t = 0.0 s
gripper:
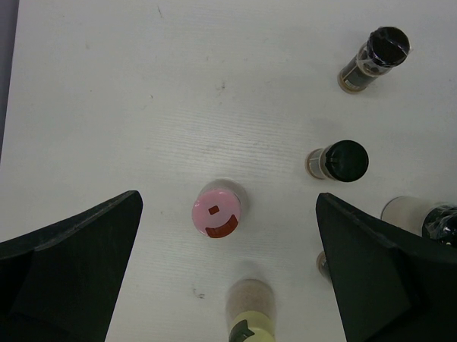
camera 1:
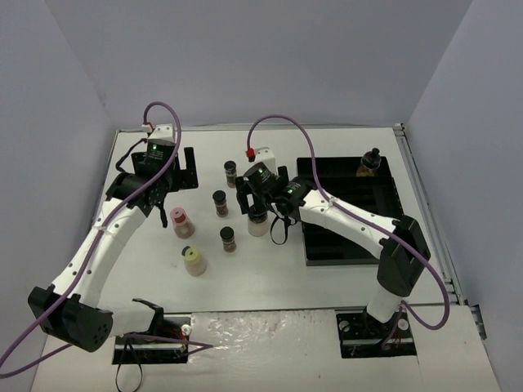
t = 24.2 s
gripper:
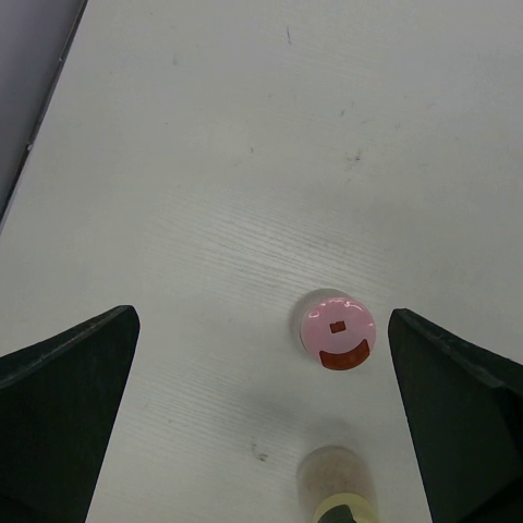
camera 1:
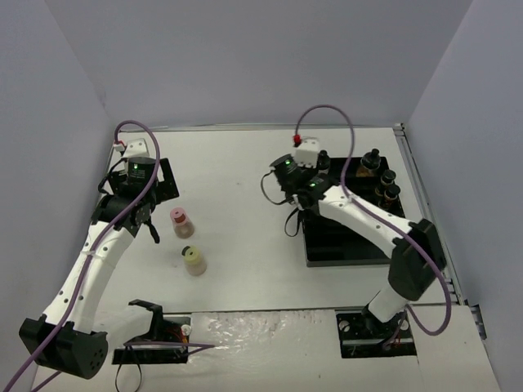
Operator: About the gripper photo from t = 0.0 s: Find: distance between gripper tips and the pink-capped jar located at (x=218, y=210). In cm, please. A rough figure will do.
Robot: 13cm.
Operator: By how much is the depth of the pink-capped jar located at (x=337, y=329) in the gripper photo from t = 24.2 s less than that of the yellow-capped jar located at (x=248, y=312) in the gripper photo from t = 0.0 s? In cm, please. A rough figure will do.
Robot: 4cm.
